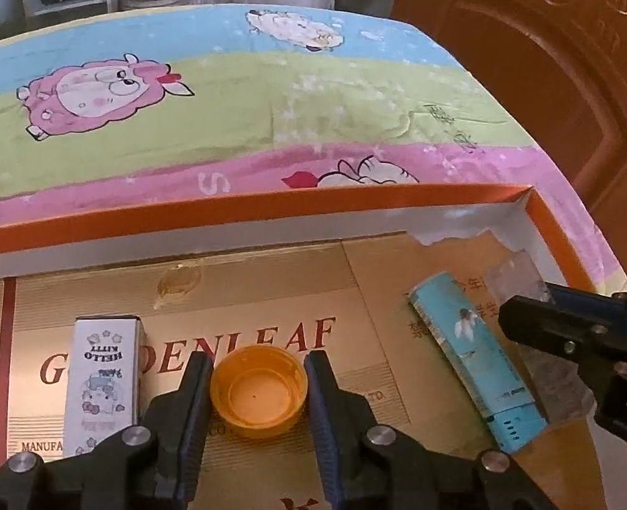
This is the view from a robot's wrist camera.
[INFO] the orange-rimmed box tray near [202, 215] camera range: 135 mm
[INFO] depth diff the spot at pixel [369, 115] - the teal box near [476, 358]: 111 mm
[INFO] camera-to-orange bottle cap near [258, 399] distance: 114 mm
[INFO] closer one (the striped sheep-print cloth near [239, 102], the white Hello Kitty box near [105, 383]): The white Hello Kitty box
